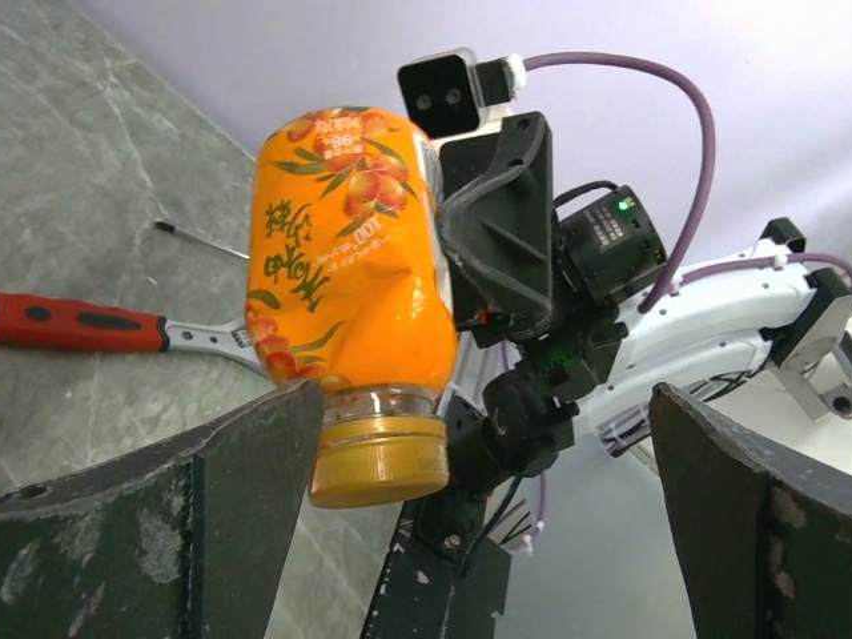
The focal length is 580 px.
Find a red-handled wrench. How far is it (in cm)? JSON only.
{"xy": [8, 318], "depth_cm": 35.3}
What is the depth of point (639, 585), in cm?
71.1
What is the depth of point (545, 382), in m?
0.408
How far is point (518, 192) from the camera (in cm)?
25.8
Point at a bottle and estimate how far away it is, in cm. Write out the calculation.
Location: (349, 320)
Edge pixels: (247, 316), (449, 297)
Size in pixels = sqrt((449 - 247)**2 + (316 - 297)**2) = 203 px
Real size ~ 5.7 cm
Depth = focal length * real size / size in pixels = 580 * 5.7 / 203 = 16.3 cm
